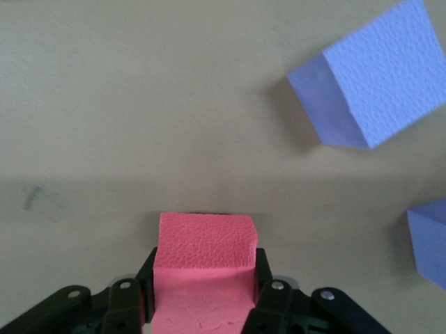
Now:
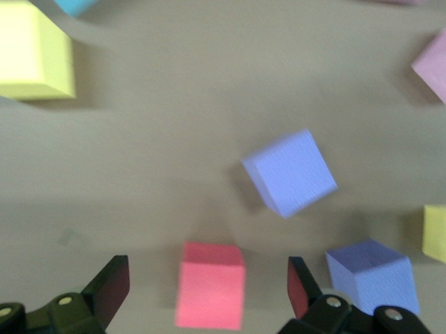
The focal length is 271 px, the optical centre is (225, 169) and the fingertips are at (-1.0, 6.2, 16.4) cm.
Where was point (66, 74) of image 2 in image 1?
out of view
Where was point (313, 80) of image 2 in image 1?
out of view
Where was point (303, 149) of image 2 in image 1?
[408, 28]
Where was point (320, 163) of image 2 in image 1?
[436, 54]
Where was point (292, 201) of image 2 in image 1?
[387, 122]
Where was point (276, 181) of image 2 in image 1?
[361, 86]
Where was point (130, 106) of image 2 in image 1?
out of view
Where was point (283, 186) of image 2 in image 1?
[374, 95]
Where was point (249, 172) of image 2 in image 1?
[299, 91]
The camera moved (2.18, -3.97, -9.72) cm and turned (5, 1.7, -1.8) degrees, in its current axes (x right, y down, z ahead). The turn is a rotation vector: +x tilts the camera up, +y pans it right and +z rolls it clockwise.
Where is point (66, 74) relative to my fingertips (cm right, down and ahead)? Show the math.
In image 1: out of view, so can't triangulate
Depth by eye ≈ 26.4 cm
Right of the camera ≈ -15.6 cm
Down from the camera ≈ -9.5 cm
From the fingertips = (right, down, depth) - fingertips = (-15.6, -9.5, 26.4) - (-1.0, 6.2, 16.4) = (-14.6, -15.7, 10.0) cm
If I closed now, would that point be between the fingertips? no
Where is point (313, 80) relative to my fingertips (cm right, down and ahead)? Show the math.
In image 1: out of view, so can't triangulate
Depth by eye ≈ 30.0 cm
Right of the camera ≈ 9.8 cm
Down from the camera ≈ -10.0 cm
From the fingertips = (right, down, depth) - fingertips = (9.8, -10.0, 30.0) - (-1.0, 6.2, 16.4) = (10.8, -16.2, 13.6) cm
If I closed now, would that point be between the fingertips? no
